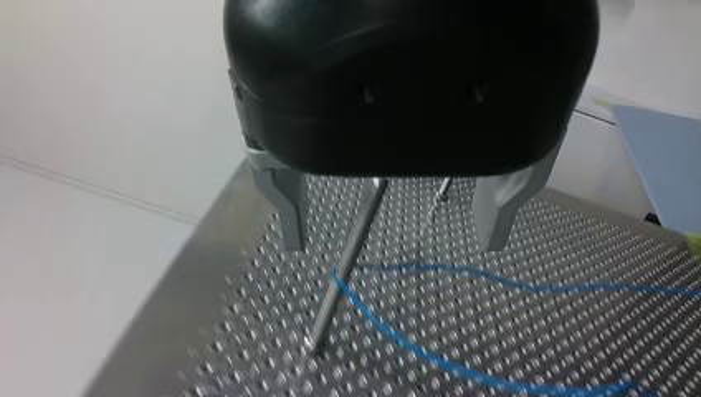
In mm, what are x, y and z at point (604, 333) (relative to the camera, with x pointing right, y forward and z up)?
(263, 535, -126)

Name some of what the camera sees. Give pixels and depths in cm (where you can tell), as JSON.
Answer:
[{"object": "blue cable", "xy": [414, 346]}, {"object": "upright post", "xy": [351, 248], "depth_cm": 34.1}]

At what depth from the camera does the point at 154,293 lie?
388 mm

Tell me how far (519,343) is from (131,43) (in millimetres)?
1176

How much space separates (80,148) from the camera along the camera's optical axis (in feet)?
4.62

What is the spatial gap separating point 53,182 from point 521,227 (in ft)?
4.42

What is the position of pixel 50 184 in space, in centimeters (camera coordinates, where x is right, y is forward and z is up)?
(-87.6, 144.5, 8.6)

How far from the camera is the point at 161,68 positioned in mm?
1268

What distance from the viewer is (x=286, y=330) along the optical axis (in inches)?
15.76

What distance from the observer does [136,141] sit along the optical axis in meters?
1.38

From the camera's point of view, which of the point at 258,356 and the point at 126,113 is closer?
the point at 258,356

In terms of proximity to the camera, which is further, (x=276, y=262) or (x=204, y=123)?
(x=204, y=123)

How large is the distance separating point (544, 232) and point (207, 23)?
0.93 metres

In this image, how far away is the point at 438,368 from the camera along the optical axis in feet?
1.38

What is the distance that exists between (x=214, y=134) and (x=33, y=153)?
21.30 inches

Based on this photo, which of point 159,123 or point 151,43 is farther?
point 159,123

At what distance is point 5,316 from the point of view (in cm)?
106.6

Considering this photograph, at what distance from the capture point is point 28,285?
114.9cm
